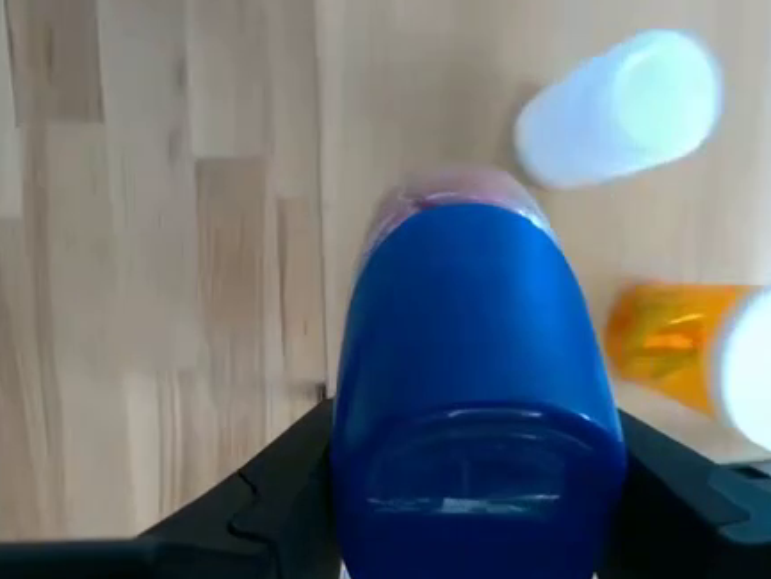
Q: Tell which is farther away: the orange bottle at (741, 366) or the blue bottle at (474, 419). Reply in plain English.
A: The orange bottle, it's more distant.
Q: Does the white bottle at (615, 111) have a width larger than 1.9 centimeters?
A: yes
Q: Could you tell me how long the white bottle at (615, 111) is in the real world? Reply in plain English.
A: Best guess, 6 centimeters.
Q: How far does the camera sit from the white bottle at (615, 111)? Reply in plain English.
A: I'd estimate 14 centimeters.
